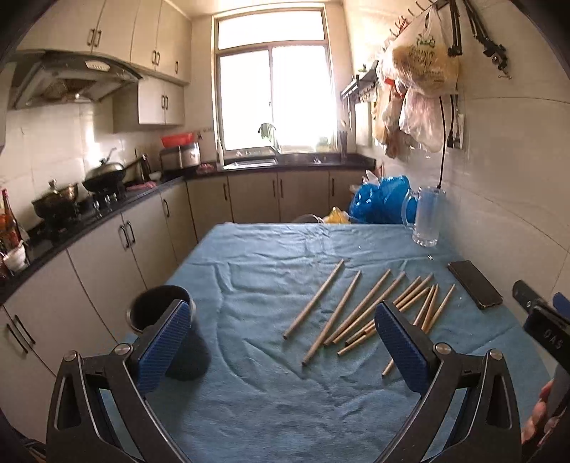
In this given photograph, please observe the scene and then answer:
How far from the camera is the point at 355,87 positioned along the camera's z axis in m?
1.204

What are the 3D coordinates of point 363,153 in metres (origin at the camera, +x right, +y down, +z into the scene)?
(0.660, -0.701, 1.628)

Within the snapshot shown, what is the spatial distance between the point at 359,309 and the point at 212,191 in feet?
4.887

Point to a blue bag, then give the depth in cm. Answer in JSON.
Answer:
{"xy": [381, 199], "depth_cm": 79.6}

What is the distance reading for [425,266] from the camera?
0.413 meters

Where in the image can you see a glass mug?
(425, 217)

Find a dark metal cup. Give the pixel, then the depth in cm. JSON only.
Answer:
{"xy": [149, 305], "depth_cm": 21.9}

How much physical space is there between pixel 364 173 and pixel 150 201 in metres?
1.418

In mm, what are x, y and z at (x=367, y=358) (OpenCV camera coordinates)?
(110, 156, 239)

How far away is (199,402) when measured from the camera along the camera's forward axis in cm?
18.4

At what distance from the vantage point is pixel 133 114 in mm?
1129

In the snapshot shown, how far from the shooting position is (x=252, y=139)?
199.7cm

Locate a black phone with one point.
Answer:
[473, 282]

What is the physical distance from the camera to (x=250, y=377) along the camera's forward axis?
0.733 ft

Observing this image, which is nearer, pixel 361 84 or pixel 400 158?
pixel 400 158

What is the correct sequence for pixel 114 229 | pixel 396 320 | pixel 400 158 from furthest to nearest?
1. pixel 400 158
2. pixel 114 229
3. pixel 396 320

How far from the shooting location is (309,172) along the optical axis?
1.470 m

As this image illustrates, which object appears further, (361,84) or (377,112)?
(361,84)

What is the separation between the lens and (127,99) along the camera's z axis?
3.516ft

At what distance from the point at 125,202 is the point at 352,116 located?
1776 millimetres

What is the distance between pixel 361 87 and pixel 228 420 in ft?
5.690
